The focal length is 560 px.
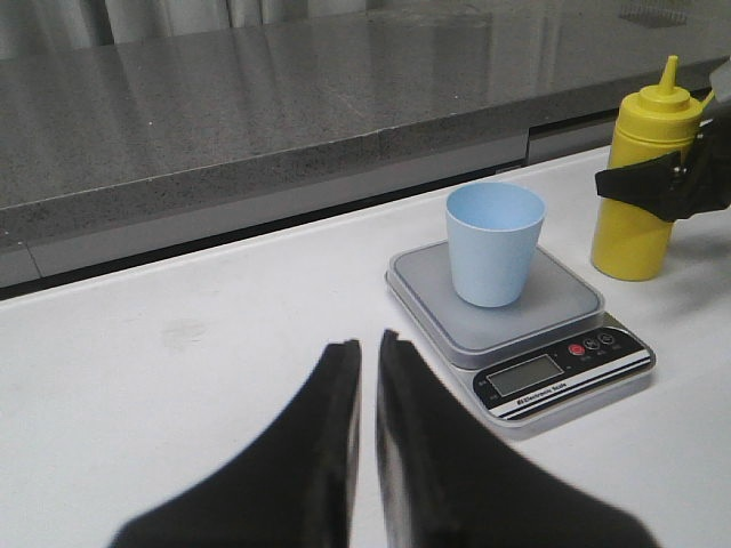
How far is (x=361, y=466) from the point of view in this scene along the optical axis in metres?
0.38

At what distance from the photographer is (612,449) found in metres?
0.38

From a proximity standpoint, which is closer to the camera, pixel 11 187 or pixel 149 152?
pixel 11 187

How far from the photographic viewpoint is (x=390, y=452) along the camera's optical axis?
96 millimetres

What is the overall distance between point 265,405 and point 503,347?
18.7cm

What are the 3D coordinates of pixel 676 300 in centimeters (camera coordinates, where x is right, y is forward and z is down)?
(27.9, 50.8, 4.7)

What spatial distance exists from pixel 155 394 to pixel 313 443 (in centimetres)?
41.2

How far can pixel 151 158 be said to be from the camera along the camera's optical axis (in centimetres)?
59.4

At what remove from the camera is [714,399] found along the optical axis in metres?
0.41

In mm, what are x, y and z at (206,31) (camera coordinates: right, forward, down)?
(-311, 1094, -422)

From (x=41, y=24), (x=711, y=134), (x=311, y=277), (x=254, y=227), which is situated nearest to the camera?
(x=711, y=134)

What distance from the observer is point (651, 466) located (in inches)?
14.65

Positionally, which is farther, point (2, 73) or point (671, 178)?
point (2, 73)

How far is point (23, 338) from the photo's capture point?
1.678 ft

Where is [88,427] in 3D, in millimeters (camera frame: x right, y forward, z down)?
(-208, 423, 134)

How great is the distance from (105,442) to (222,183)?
0.27 metres

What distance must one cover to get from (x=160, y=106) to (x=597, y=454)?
63.6 cm

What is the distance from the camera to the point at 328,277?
0.56 metres

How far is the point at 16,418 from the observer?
0.43 meters

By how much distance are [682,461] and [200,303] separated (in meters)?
0.41

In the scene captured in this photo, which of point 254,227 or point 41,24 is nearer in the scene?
point 254,227

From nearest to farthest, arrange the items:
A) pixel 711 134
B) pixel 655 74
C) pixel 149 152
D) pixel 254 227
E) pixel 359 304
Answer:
pixel 711 134 < pixel 359 304 < pixel 149 152 < pixel 254 227 < pixel 655 74
